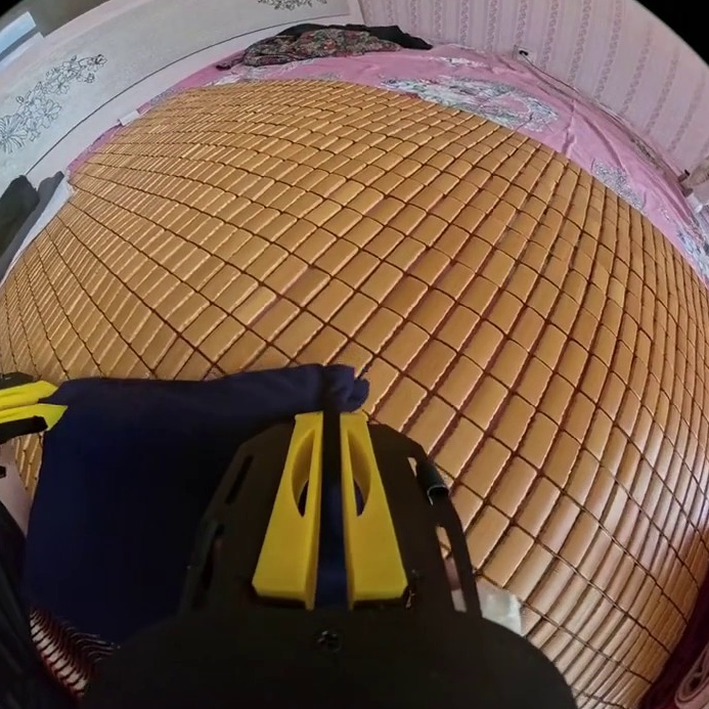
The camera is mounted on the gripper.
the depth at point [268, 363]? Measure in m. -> 0.201
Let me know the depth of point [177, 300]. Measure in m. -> 0.229
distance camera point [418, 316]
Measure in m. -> 0.215
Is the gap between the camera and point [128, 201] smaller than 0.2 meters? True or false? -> False
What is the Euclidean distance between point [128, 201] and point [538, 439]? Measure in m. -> 0.566
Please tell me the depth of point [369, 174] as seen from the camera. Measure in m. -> 0.289
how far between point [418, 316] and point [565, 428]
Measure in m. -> 0.136
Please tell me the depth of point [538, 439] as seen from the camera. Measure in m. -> 0.170
